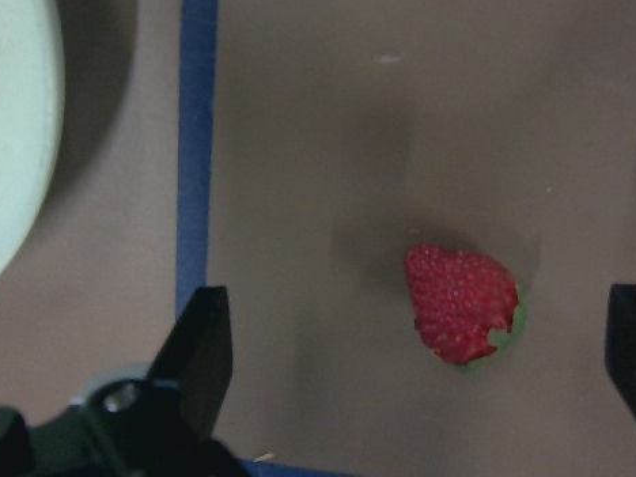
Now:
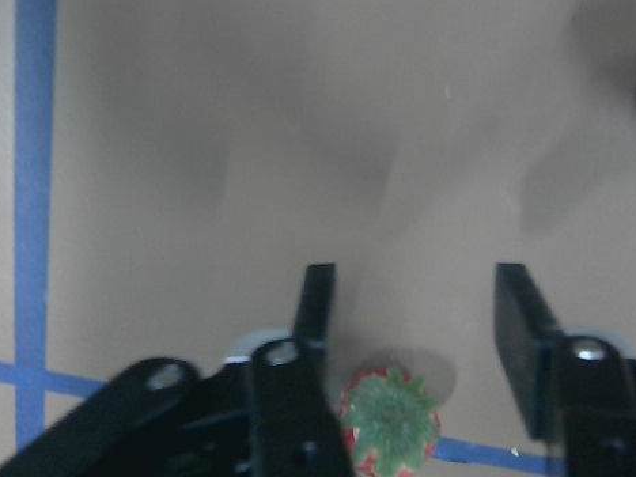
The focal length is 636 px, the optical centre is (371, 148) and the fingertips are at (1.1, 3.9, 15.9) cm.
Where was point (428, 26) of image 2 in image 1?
[528, 135]
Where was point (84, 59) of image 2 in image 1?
[235, 187]
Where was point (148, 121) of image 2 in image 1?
[286, 235]
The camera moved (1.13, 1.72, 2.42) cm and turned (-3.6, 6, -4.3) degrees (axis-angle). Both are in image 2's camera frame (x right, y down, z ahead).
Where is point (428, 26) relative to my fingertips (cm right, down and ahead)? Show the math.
Same point in image 1: (528, 135)
Lens distortion: small
Without the rotation = (528, 135) rotated by (3.6, -6, 4.3) degrees = (461, 105)
Disparity in y = 105 - 26 = 79 px
Pixels from centre = 105 - 148 = -43 px
Depth = (focal length * move down - pixels from centre * move ahead) / disparity = (636 * 1.72 - (-43) * 2.42) / 79 = (1093.92 - (-104.06)) / 79 = 1197.98 / 79 = 15.2 cm
Right of the camera = (x - centre x) * depth / focal length = (428 - 371) * 15.2 / 636 = 1.4 cm
Down from the camera = (y - centre y) * depth / focal length = (26 - 148) * 15.2 / 636 = -2.9 cm
From the fingertips = (right, down, depth) - fingertips = (1.4, -2.9, 15.2) - (1.1, 3.9, 15.9) = (0.3, -6.8, -0.7) cm
Is that point where the fingertips would close? no
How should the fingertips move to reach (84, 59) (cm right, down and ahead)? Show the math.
Same point in image 1: (235, 187)
Lens distortion: small
Without the rotation = (235, 187) rotated by (3.6, -6, 4.3) degrees = (163, 134)
Disparity in x = 163 - 84 = 79 px
Pixels from centre = 163 - 371 = -208 px
Depth = (focal length * move right - pixels from centre * move ahead) / disparity = (636 * 1.13 - (-208) * 2.42) / 79 = (718.68 - (-503.36)) / 79 = 1222.04 / 79 = 15.5 cm
Right of the camera = (x - centre x) * depth / focal length = (84 - 371) * 15.5 / 636 = -7.0 cm
Down from the camera = (y - centre y) * depth / focal length = (59 - 148) * 15.5 / 636 = -2.2 cm
From the fingertips = (right, down, depth) - fingertips = (-7.0, -2.2, 15.5) - (1.1, 3.9, 15.9) = (-8.1, -6.1, -0.4) cm
Is that point where the fingertips would close? no
